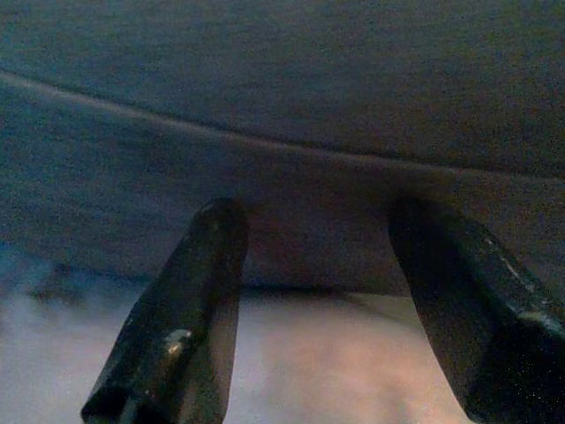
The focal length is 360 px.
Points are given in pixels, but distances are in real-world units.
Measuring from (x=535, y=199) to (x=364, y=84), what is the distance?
0.178ft

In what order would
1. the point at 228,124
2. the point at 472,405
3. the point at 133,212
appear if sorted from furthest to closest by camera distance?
the point at 133,212 > the point at 228,124 > the point at 472,405

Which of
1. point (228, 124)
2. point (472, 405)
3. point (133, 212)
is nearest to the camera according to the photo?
point (472, 405)

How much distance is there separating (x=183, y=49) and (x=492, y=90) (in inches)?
2.64

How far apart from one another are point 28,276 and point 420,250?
207 mm

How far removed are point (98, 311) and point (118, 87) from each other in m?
0.133

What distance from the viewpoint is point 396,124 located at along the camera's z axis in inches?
3.18

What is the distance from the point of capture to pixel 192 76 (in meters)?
0.079

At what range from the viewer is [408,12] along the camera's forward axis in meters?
0.069

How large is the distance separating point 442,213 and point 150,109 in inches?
2.95

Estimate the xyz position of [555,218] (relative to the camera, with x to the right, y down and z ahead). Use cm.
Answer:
(7.3, 0.2, 9.3)

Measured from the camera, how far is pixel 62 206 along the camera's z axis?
0.113 m

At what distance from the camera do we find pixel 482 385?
62mm

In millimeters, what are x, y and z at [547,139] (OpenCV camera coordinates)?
(60, -16, 79)

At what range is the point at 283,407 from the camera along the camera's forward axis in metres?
0.119

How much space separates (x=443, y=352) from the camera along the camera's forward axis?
0.236ft

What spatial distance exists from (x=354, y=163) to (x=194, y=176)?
0.042m

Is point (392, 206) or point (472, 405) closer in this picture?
point (472, 405)

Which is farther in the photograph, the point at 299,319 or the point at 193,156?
the point at 299,319

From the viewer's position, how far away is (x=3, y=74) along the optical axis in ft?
0.274

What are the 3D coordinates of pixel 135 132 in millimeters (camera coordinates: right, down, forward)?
(-37, -19, 88)

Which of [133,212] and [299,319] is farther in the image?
[299,319]

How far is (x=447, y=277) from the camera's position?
69 mm
